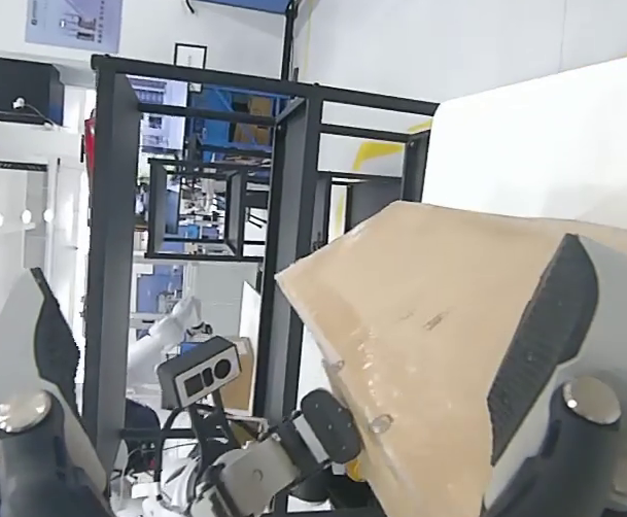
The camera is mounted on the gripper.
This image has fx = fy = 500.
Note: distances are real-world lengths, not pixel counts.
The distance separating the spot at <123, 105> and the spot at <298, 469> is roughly 66.1 cm.
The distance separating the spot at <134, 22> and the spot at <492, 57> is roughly 238.2 cm.
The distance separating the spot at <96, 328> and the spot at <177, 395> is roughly 42.8 cm.
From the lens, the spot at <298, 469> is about 39.7 cm away.
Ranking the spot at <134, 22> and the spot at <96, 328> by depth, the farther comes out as the spot at <134, 22>.
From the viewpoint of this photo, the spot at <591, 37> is 113.0 cm away.
